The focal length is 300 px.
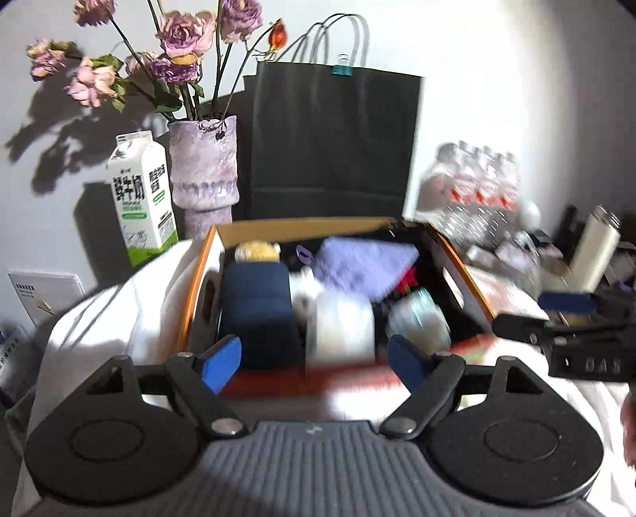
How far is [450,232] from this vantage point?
0.62 m

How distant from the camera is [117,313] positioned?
278mm

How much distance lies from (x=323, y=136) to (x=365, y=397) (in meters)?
0.35

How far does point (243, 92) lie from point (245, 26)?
7.13 inches

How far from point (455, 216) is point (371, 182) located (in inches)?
10.44

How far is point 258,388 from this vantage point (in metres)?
0.23

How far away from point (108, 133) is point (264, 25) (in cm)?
38.1

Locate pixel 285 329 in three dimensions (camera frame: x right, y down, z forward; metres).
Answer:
(-0.025, 0.053, 0.245)

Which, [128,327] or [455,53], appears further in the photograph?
[455,53]

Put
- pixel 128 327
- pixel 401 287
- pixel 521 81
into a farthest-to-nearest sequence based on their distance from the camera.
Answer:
pixel 521 81 > pixel 401 287 > pixel 128 327

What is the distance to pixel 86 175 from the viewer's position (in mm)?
506

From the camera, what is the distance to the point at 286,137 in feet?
1.35

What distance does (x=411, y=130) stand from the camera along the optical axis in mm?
395

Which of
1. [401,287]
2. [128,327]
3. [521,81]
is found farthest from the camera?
[521,81]

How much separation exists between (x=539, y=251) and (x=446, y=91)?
0.45 metres

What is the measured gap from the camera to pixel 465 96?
0.45 meters

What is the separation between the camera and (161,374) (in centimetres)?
8.2

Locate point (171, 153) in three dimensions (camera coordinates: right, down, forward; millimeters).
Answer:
(-227, -178, 407)

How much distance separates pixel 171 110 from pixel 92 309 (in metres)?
0.29

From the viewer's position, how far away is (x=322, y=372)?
23.8 centimetres

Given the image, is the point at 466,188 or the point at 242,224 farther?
the point at 466,188

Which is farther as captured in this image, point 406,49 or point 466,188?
point 466,188

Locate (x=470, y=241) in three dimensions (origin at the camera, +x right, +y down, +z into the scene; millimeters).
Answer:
(362, -57, 626)
